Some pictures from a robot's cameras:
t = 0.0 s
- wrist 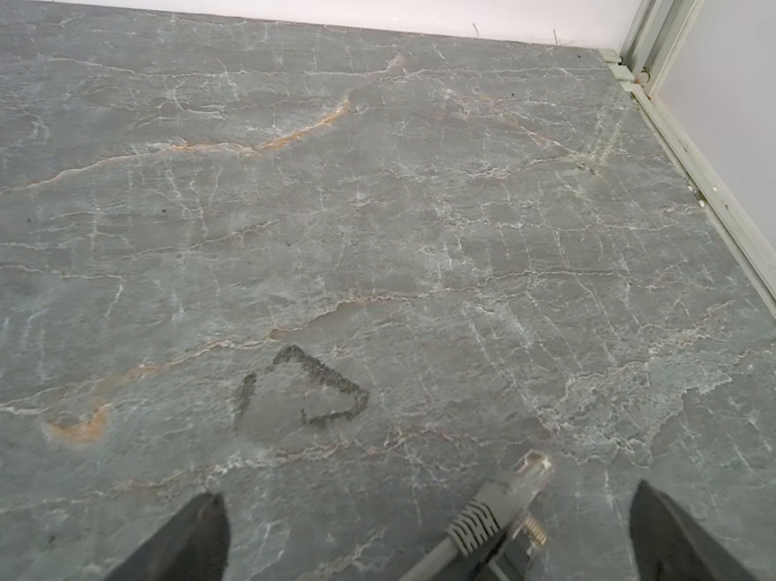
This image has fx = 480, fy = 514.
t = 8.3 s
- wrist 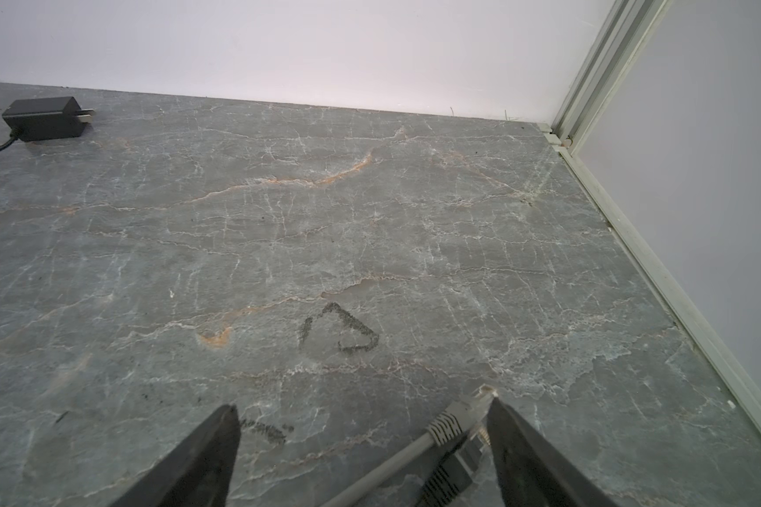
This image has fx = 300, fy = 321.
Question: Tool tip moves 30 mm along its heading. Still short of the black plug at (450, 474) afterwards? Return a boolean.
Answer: False

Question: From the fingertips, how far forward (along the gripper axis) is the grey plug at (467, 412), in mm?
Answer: 46 mm.

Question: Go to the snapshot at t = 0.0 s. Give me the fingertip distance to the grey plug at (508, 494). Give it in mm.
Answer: 75 mm.

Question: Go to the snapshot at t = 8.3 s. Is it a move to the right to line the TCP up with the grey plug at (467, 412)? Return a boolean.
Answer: True

